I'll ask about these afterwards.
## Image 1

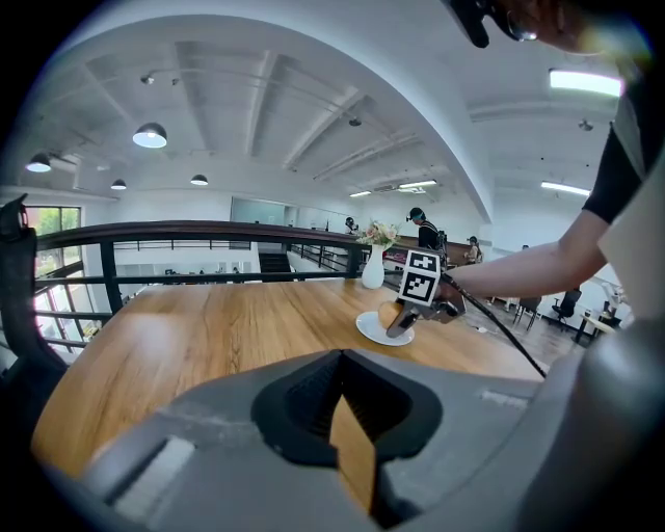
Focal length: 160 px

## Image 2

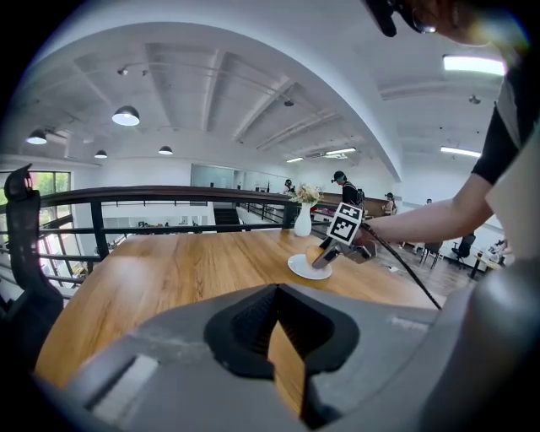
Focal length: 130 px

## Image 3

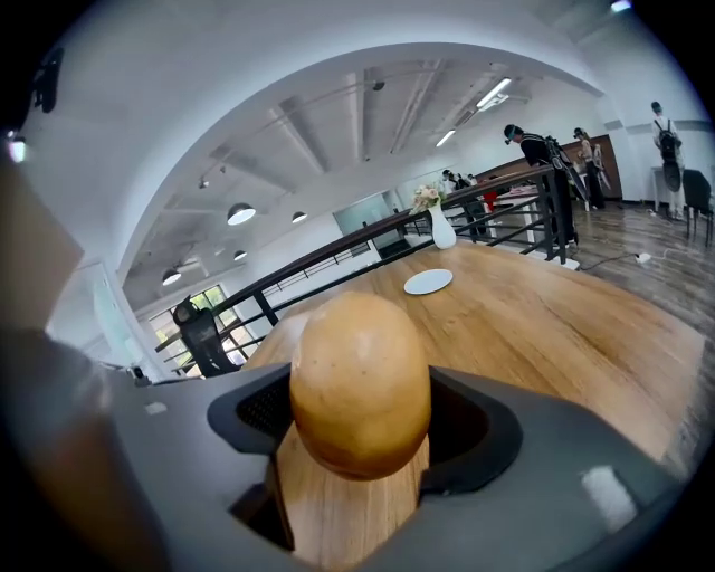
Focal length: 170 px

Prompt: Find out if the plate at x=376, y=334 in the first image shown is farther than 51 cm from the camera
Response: No.

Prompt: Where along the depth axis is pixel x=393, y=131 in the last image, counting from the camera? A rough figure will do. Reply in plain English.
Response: Pixel x=393, y=131 in the last image lies at roughly 419 cm from the camera.

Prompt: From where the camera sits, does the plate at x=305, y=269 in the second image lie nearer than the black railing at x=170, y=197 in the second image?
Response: Yes.

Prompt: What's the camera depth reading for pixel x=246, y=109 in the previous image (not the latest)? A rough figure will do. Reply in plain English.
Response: Pixel x=246, y=109 in the previous image (not the latest) has a depth from the camera of 343 cm.

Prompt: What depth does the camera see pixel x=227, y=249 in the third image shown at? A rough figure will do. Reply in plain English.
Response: The distance between the lens and pixel x=227, y=249 in the third image shown is 562 cm.

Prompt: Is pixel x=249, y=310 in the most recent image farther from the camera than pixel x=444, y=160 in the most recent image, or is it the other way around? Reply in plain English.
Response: For pixel x=249, y=310 in the most recent image versus pixel x=444, y=160 in the most recent image, the deeper object is pixel x=249, y=310 in the most recent image.

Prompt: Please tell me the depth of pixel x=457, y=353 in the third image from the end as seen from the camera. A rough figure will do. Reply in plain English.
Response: The picture puts pixel x=457, y=353 in the third image from the end at a depth of 29 cm.

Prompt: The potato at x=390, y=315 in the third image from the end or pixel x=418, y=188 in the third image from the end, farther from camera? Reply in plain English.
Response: Ranking the potato at x=390, y=315 in the third image from the end and pixel x=418, y=188 in the third image from the end by depth, the farther comes out as pixel x=418, y=188 in the third image from the end.

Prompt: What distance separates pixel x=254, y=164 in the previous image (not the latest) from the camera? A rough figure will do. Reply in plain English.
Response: The distance between the lens and pixel x=254, y=164 in the previous image (not the latest) is 628 cm.

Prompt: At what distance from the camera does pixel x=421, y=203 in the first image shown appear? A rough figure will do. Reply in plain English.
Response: The picture puts pixel x=421, y=203 in the first image shown at a depth of 469 cm.

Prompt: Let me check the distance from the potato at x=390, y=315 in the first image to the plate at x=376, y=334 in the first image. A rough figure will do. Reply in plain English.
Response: The real-world distance between the potato at x=390, y=315 in the first image and the plate at x=376, y=334 in the first image is approximately 6 cm.

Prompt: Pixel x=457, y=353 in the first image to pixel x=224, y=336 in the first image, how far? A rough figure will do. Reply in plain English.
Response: A straight line from pixel x=457, y=353 in the first image to pixel x=224, y=336 in the first image would be 53 cm long.

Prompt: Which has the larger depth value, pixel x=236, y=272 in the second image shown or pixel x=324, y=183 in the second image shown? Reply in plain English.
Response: Comparing pixel x=236, y=272 in the second image shown with pixel x=324, y=183 in the second image shown, the object at greater depth is pixel x=324, y=183 in the second image shown.

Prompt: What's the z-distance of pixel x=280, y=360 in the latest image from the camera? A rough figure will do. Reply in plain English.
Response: From where the picture was taken, pixel x=280, y=360 in the latest image is about 45 cm away.

